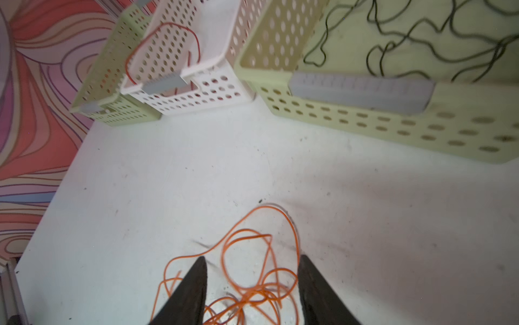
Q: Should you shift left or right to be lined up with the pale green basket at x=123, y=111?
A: left
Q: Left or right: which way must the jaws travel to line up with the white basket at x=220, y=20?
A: left
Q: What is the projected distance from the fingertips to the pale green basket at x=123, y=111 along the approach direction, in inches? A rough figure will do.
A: 12 inches
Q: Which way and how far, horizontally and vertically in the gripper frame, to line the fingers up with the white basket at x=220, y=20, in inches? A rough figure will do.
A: left by 2 inches and up by 6 inches
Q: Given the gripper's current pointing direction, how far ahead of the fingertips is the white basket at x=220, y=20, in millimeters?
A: 396 millimeters
